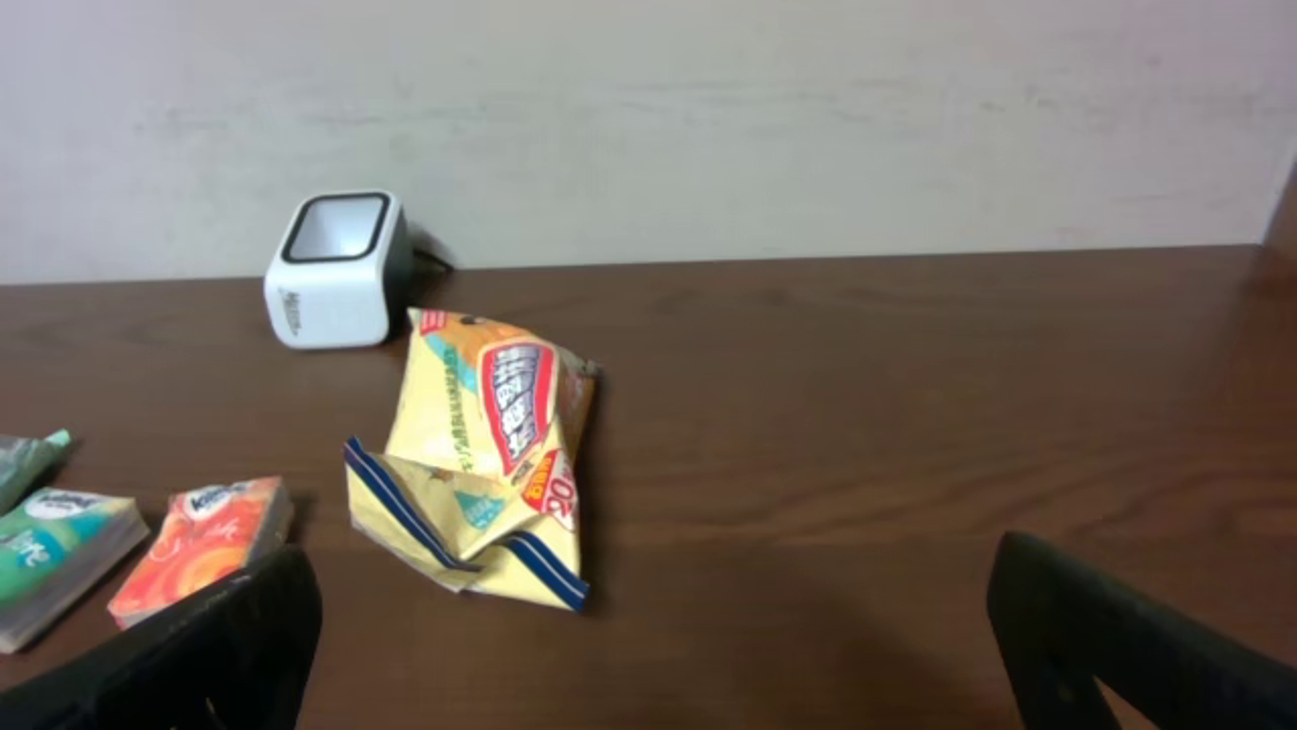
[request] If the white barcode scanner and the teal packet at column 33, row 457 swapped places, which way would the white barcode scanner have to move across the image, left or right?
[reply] left
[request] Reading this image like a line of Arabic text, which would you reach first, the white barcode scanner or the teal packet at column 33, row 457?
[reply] the white barcode scanner
